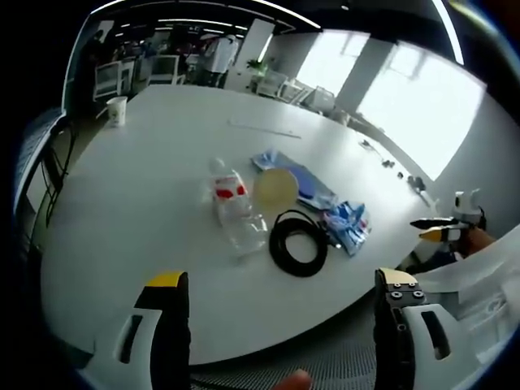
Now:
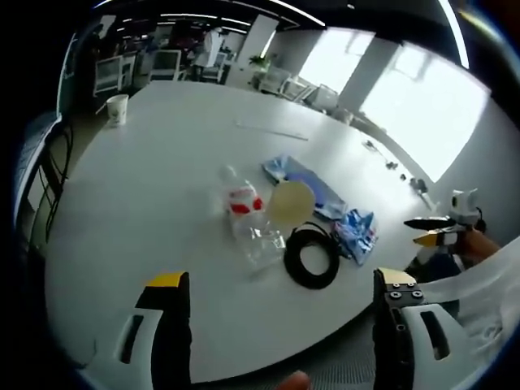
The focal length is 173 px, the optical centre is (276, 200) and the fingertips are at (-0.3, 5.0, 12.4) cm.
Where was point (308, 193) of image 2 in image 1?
[292, 180]
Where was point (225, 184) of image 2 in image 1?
[213, 174]
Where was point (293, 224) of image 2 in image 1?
[277, 210]
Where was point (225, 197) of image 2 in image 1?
[212, 185]
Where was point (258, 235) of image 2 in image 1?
[243, 221]
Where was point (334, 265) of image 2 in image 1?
[322, 253]
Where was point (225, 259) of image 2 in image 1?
[211, 244]
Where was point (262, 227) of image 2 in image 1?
[246, 214]
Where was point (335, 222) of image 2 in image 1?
[323, 212]
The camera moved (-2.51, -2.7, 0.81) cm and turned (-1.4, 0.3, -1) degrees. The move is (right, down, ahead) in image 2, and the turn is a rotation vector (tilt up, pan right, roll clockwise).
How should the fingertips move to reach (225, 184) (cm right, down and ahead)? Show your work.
Same point in image 1: (213, 174)
Lens distortion: too large to triangulate
Estimated depth: about 30.6 cm
Right of the camera: about -9.4 cm
Down from the camera: about -2.8 cm
From the fingertips = (right, down, depth) - fingertips = (-9.4, -2.8, 30.6) - (-0.3, 5.0, 12.4) = (-9.1, -7.8, 18.2) cm
Would closing now pinch that exact spot? no
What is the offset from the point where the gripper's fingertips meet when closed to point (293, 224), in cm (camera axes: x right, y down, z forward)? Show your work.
Same point in image 1: (277, 210)
Lens distortion: small
With the camera's turn undone = (277, 210) rotated by (1.4, -0.3, 1) degrees = (276, 206)
Shift in y = 206 - 224 = -18 px
Pixels from centre = 206 - 200 = 6 px
Depth = (focal length * move down - pixels from centre * move ahead) / shift = (173 * (-2.7) - 6 * 0.81) / (-18) = (-467.1 - 4.86) / (-18) = -471.96 / (-18) = 26.2 cm
Right of the camera = (x - centre x) * depth / focal length = (293 - 276) * 26.2 / 173 = 2.6 cm
Down from the camera = (y - centre y) * depth / focal length = (224 - 200) * 26.2 / 173 = 3.6 cm
From the fingertips = (right, down, depth) - fingertips = (2.6, 3.6, 26.2) - (-0.3, 5.0, 12.4) = (2.9, -1.4, 13.8) cm
Would closing now pinch that exact spot? no
